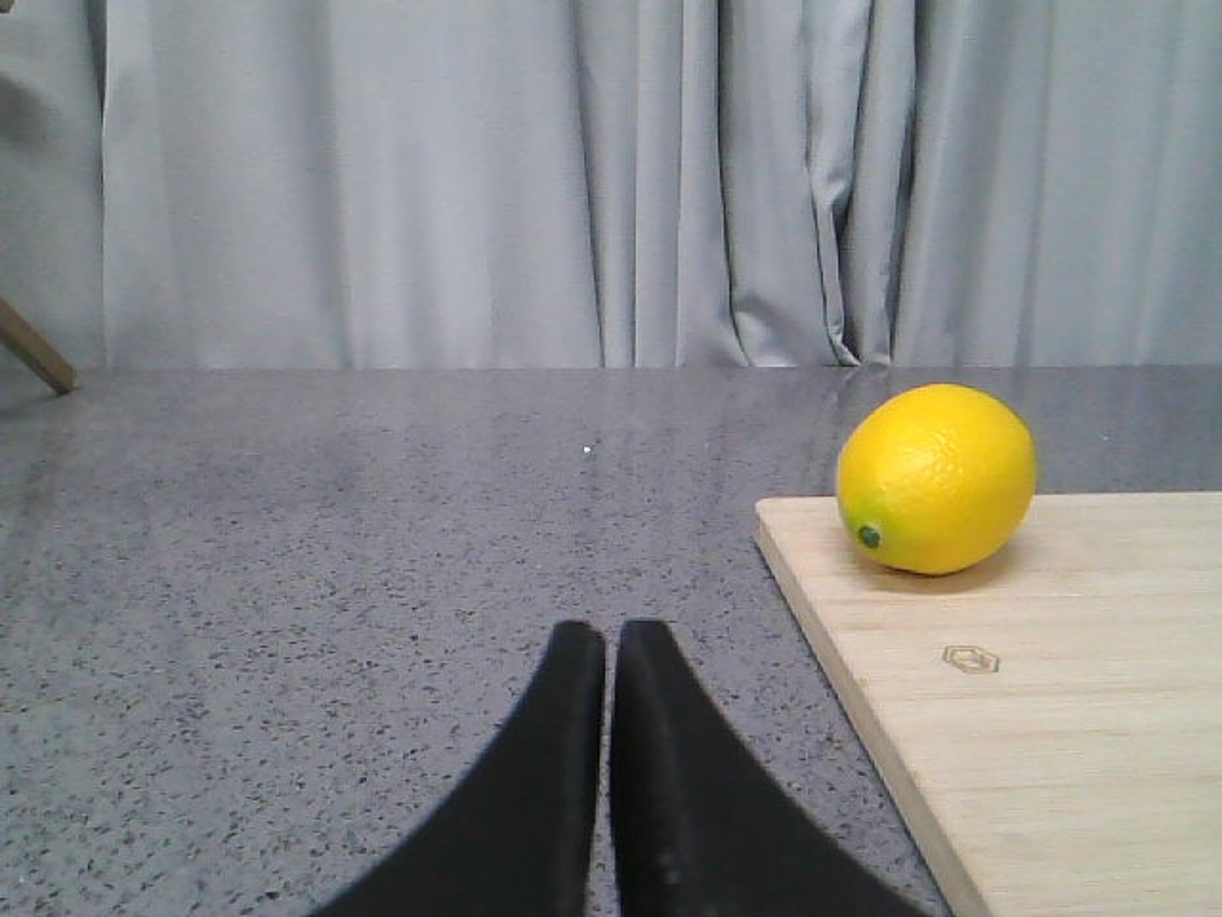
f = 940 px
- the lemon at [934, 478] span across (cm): 7.1
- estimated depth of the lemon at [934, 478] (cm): 32.8
